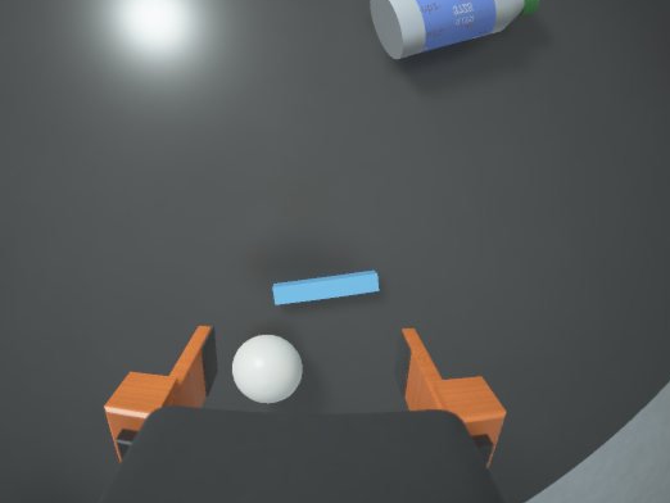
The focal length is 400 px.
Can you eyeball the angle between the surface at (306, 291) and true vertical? ~90 deg
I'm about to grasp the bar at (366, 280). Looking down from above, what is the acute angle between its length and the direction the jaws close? ~8 deg
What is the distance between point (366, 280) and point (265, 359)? ~77 millimeters
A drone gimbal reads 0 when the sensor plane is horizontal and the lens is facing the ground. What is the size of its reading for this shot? ~9 deg
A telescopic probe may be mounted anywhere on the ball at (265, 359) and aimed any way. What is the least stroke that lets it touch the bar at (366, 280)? ~19 millimeters
